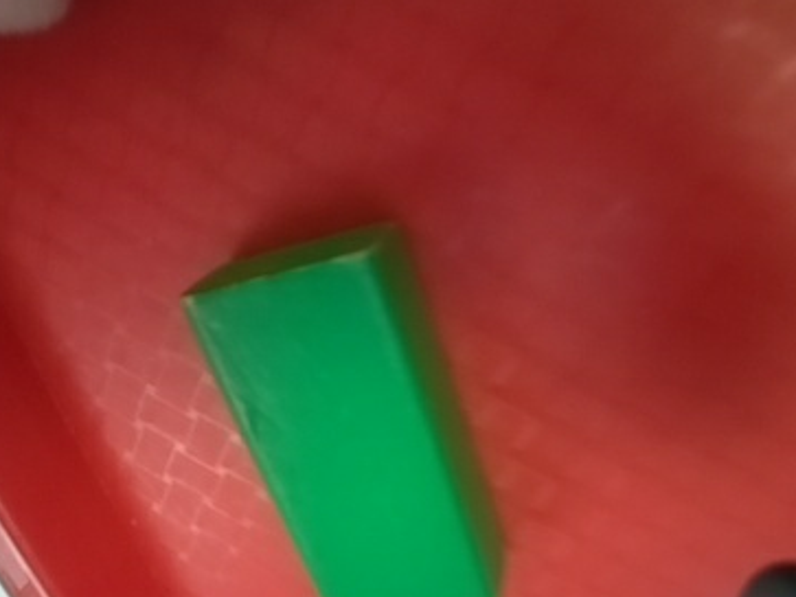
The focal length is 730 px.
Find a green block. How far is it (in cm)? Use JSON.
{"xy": [354, 426], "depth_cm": 10.1}
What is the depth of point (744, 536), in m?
0.115
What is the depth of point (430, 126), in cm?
9.3
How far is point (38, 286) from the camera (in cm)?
11.6
